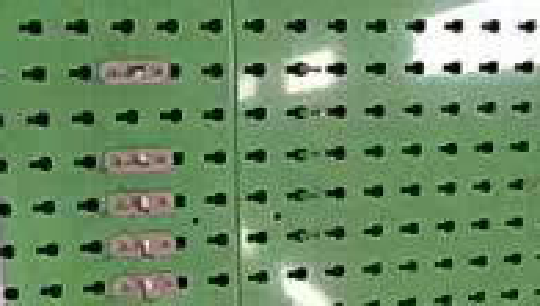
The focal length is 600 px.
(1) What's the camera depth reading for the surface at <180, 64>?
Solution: 687 millimetres.
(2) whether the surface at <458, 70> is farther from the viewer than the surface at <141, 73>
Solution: yes
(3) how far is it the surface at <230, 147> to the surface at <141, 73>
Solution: I get 132 millimetres.
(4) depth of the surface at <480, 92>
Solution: The surface at <480, 92> sits about 778 millimetres away.
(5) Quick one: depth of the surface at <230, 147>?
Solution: The camera is 706 millimetres from the surface at <230, 147>.
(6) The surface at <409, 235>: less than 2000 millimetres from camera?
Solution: yes
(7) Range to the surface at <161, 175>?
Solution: It's roughly 689 millimetres from the lens.
